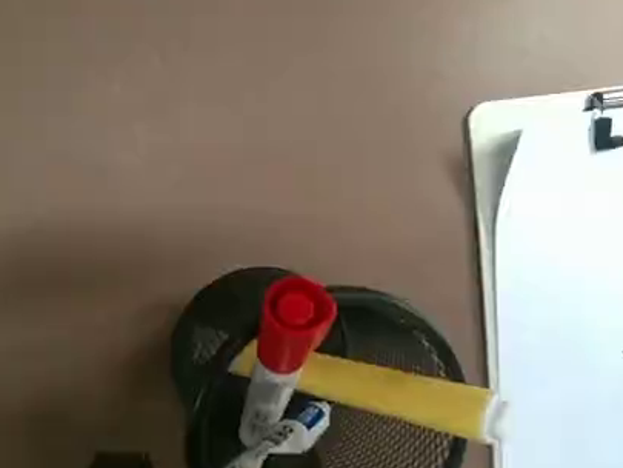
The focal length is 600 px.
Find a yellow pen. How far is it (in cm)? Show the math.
Location: (382, 391)
Edge pixels: (397, 418), (407, 373)
Size in the image = sqrt((407 - 397)**2 + (418 - 373)**2) = 46 px
Physical size ~ 1.4 cm
Distance = focal length * physical size / size in the image = 600 * 1.4 / 46 = 18.3 cm
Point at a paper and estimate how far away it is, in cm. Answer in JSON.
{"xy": [613, 428], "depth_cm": 31.8}
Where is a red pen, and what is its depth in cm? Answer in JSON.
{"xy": [282, 339], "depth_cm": 14.7}
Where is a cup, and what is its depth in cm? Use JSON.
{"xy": [405, 450], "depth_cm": 20.8}
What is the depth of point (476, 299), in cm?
29.1
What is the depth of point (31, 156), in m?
0.238
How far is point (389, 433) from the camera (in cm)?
21.8
